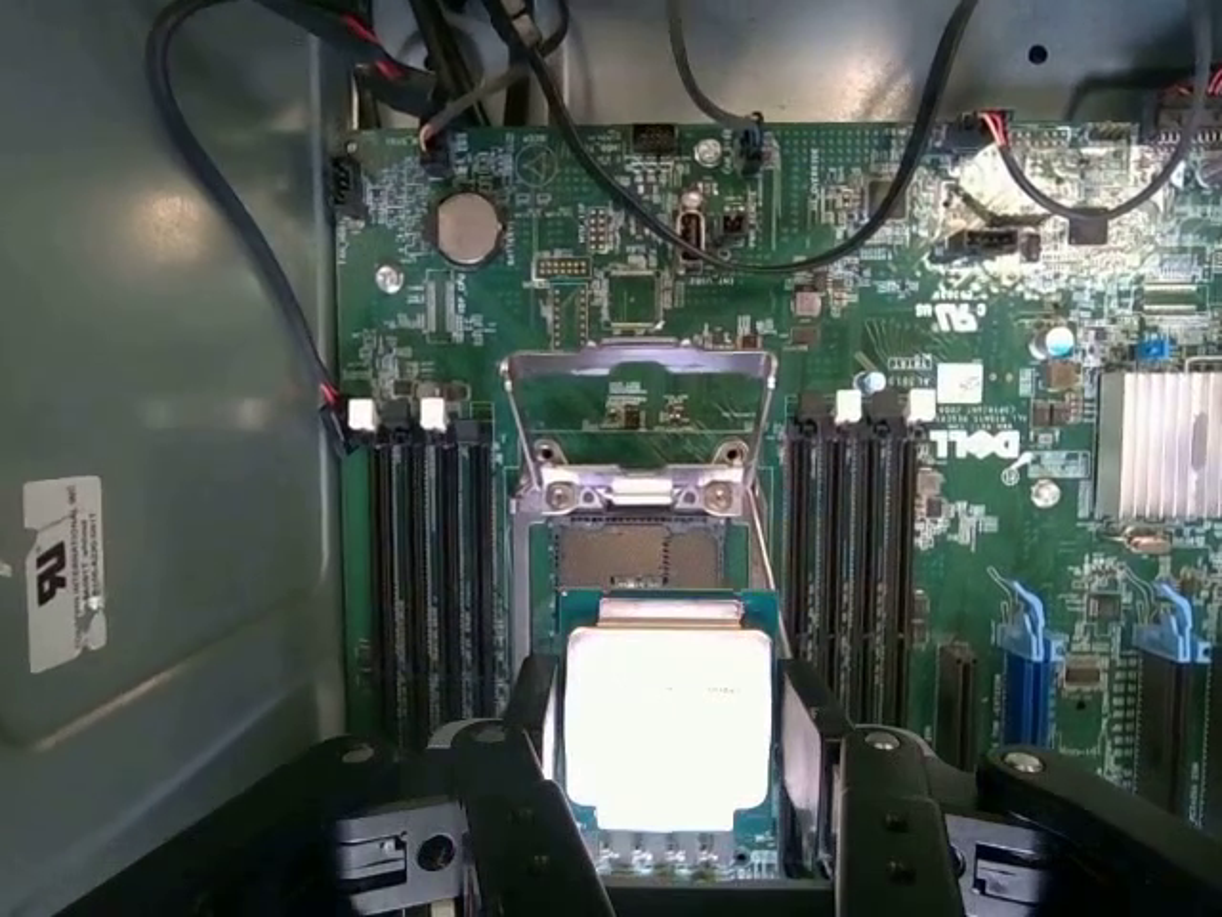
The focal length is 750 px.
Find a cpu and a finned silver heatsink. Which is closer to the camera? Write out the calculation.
Cpu: pixel (671, 725), depth ≈ 13.9 cm
Finned silver heatsink: pixel (1158, 446), depth ≈ 21.1 cm
Comparison: 13.9 < 21.1
Closer: cpu
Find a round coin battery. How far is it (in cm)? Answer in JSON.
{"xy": [466, 230], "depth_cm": 22.0}
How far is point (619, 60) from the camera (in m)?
0.23
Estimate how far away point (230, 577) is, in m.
0.18
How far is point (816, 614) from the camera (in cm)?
22.7
